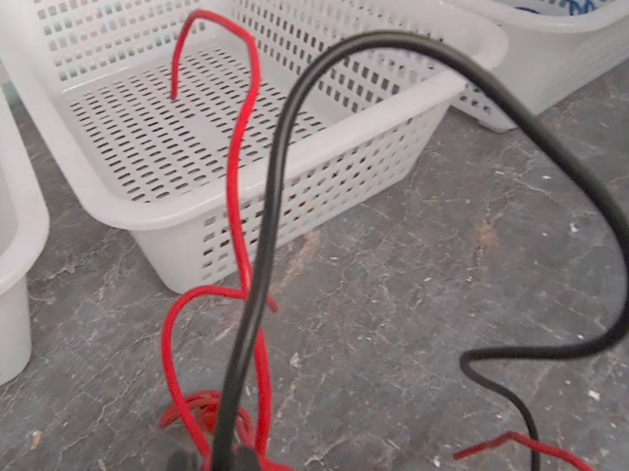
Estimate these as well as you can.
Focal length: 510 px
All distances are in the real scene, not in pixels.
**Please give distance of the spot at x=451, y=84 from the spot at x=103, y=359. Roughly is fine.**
Around 9 in

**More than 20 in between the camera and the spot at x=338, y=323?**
No

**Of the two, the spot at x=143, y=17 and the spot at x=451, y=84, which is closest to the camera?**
The spot at x=451, y=84

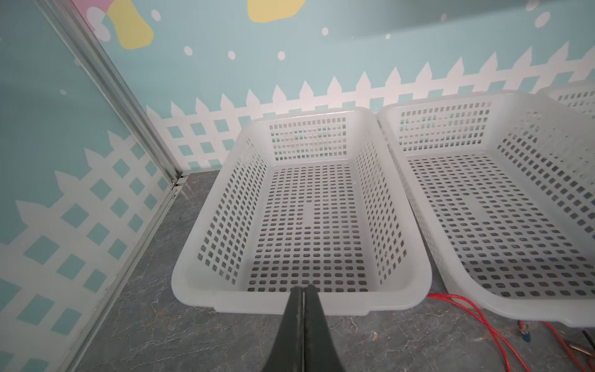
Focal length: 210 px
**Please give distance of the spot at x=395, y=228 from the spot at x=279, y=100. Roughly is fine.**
Around 13 in

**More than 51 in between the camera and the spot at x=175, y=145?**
No

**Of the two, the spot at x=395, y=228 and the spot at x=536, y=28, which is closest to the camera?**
The spot at x=395, y=228

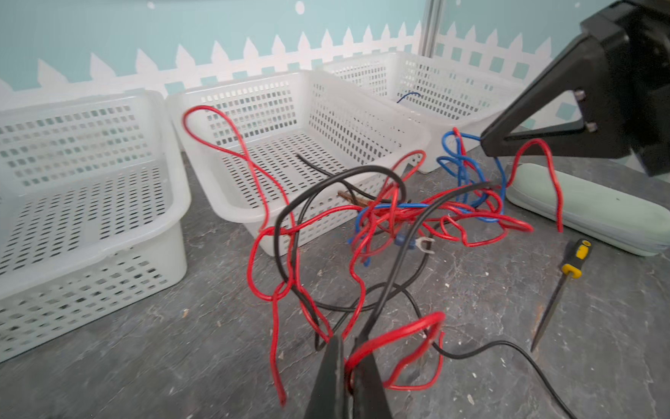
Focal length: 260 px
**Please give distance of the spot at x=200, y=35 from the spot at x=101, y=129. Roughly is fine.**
Around 9 in

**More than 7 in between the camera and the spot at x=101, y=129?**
Yes

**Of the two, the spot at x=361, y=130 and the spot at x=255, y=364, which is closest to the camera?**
The spot at x=255, y=364

